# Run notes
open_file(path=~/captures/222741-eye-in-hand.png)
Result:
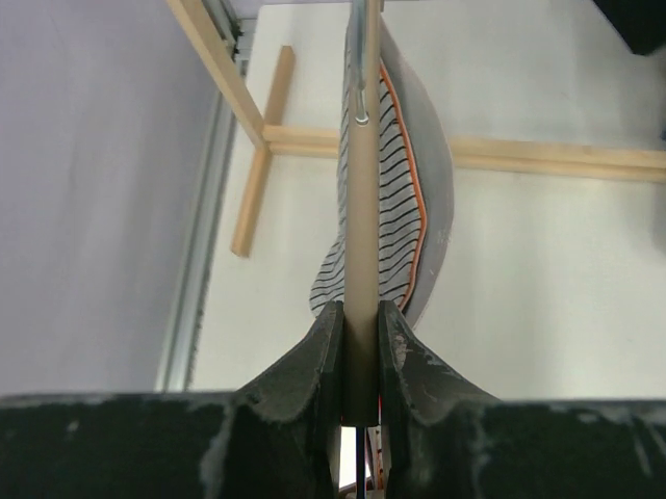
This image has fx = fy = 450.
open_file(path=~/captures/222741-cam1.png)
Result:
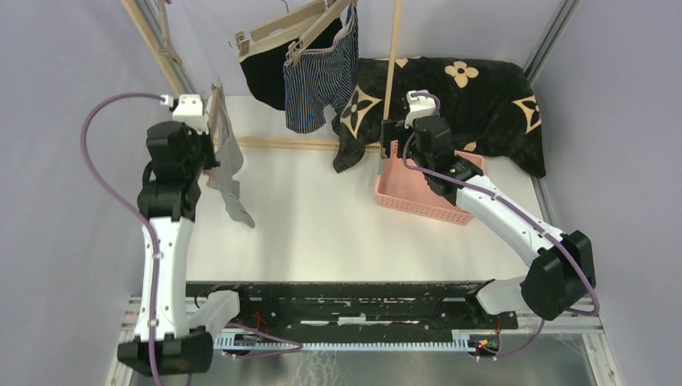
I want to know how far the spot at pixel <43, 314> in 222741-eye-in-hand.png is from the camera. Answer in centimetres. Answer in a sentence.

The spot at pixel <43, 314> in 222741-eye-in-hand.png sits about 37.5 centimetres away.

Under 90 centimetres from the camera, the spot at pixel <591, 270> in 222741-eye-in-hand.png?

yes

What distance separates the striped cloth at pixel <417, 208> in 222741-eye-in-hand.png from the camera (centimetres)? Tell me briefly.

Around 15.6 centimetres.

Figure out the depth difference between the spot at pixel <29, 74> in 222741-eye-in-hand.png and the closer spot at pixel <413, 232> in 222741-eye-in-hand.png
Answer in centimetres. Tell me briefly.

About 19.9 centimetres.

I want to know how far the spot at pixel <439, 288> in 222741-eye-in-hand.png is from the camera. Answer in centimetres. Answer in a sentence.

It's 45.9 centimetres away.

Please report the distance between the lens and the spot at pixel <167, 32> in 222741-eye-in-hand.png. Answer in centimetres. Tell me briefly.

52.0 centimetres from the camera.

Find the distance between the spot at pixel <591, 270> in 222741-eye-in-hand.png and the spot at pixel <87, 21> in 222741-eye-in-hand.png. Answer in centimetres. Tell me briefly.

Roughly 52.5 centimetres in a straight line.

